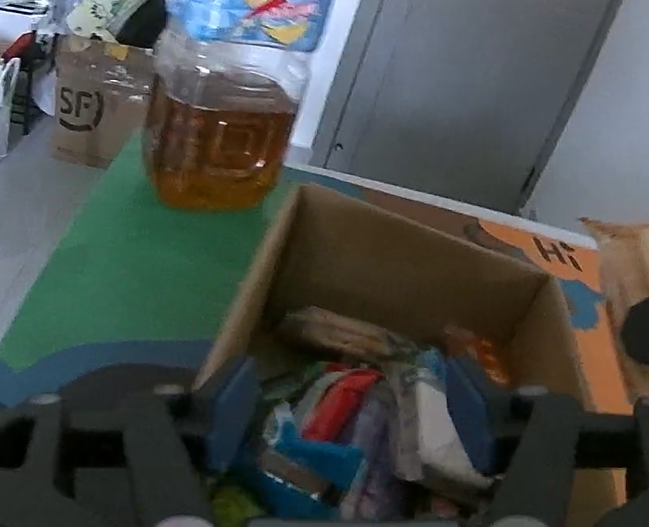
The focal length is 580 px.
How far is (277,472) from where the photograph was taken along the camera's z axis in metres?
0.199

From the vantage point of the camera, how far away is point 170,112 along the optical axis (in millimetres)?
382

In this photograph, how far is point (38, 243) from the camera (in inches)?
54.44

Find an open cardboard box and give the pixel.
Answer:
(398, 255)

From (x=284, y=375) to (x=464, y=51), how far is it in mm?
1806

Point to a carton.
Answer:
(91, 109)

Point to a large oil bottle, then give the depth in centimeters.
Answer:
(244,40), 35.4 centimeters

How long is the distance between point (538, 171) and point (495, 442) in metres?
2.194

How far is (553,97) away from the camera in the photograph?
193.3 centimetres

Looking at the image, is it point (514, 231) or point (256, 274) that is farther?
point (514, 231)

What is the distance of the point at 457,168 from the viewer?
6.931 ft

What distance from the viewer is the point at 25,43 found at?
157.6 centimetres

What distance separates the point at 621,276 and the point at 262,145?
30.6 cm

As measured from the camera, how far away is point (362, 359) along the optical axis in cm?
29.1

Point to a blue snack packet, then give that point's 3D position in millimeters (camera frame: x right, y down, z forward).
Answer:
(314, 459), at (-4, 74, 207)

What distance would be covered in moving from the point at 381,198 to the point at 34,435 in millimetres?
475

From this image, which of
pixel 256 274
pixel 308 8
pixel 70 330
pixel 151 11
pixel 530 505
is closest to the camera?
pixel 530 505

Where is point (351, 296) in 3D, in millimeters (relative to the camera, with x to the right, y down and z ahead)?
(15, 19, 329)

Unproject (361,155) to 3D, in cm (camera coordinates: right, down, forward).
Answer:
(13.3, -39.7, 207.4)

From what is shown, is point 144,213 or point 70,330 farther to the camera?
point 144,213

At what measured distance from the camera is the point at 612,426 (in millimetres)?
89
